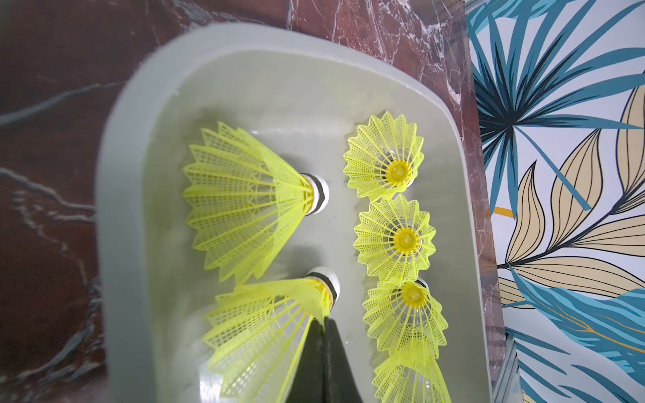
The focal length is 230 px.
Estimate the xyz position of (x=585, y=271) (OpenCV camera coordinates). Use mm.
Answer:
(508, 128, 433)

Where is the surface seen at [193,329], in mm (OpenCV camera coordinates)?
(-64, 60, 112)

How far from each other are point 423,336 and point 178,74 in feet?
0.720

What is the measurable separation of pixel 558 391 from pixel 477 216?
1.439 ft

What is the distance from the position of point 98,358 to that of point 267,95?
0.131 m

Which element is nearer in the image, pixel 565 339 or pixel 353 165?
pixel 353 165

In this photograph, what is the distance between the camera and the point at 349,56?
11.4 centimetres

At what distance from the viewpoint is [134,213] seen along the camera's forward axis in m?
0.057

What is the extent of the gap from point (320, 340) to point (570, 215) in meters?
0.599

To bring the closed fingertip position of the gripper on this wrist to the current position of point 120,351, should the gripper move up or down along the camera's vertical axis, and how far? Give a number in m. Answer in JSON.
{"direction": "up", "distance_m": 0.017}

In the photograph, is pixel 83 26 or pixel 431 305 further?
pixel 431 305

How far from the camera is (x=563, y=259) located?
45.3 cm

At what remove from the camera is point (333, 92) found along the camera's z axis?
13.5 cm

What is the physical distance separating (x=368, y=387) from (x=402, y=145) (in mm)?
193

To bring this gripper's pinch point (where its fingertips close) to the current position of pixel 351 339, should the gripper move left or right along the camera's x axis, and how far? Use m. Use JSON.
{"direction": "right", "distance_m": 0.024}

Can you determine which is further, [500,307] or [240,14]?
[500,307]

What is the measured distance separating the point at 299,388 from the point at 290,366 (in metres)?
0.056

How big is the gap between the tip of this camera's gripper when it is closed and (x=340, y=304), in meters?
0.089

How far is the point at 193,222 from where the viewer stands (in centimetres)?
11.4

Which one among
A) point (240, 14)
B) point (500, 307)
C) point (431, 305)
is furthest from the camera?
point (500, 307)

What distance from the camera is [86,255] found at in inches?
3.70

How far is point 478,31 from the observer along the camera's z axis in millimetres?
499

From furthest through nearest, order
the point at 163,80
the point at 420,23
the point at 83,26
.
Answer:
1. the point at 420,23
2. the point at 83,26
3. the point at 163,80

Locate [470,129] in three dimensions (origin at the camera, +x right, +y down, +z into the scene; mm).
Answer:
(287, -129, 435)

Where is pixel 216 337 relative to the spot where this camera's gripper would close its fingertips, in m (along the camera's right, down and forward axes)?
(-0.054, 0.015, 0.020)

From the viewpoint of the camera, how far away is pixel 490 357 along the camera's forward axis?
0.423 meters

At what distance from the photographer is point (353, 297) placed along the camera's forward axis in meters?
0.189
